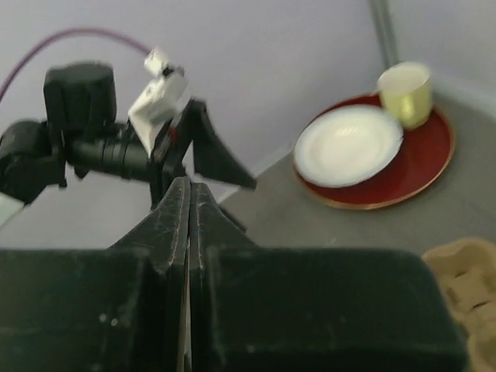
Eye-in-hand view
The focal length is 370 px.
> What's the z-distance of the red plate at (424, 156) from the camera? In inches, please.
It's 26.7 inches away.
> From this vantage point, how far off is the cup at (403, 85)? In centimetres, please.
Maybe 69.4 centimetres.
